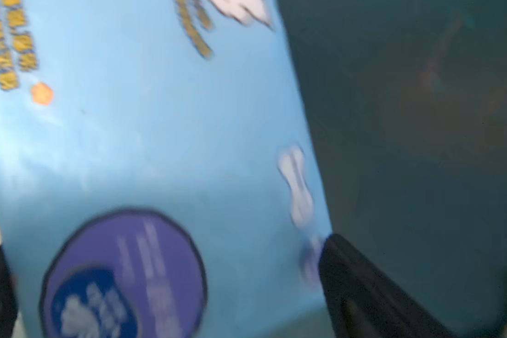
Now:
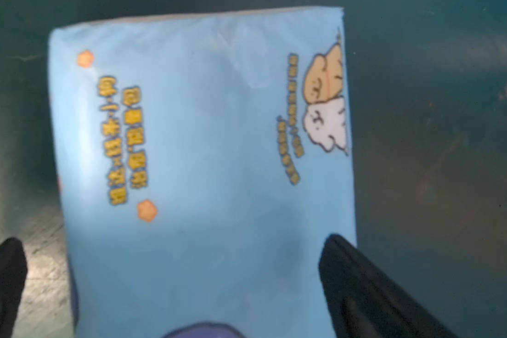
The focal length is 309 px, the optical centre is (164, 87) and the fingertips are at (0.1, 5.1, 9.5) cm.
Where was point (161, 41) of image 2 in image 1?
out of view
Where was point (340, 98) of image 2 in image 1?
out of view
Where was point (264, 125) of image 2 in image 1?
out of view
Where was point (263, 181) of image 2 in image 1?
[169, 61]
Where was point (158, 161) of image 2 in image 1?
[45, 43]
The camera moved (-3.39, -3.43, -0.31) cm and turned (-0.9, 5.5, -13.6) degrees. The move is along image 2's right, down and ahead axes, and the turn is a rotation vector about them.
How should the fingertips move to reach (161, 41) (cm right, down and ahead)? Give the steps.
In image 1: out of view, so can't triangulate
Depth ≈ 8.4 cm
Right of the camera = (x - centre x) × depth / focal length = (161 - 164) × 8.4 / 309 = -0.1 cm
Down from the camera = (y - centre y) × depth / focal length = (41 - 87) × 8.4 / 309 = -1.3 cm
From the fingertips = (right, down, depth) - fingertips = (-0.1, -1.3, 8.4) - (0.1, 5.1, 9.5) = (-0.2, -6.4, -1.1) cm
If I closed now, would that point be between the fingertips? no
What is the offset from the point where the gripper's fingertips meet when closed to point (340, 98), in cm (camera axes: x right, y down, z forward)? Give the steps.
In image 1: out of view, so can't triangulate
Depth ≈ 10.3 cm
Right of the camera = (x - centre x) × depth / focal length = (340 - 164) × 10.3 / 309 = 5.9 cm
Down from the camera = (y - centre y) × depth / focal length = (98 - 87) × 10.3 / 309 = 0.4 cm
From the fingertips = (right, down, depth) - fingertips = (5.9, 0.4, 10.3) - (0.1, 5.1, 9.5) = (5.8, -4.7, 0.8) cm
If I closed now, would that point be between the fingertips? no
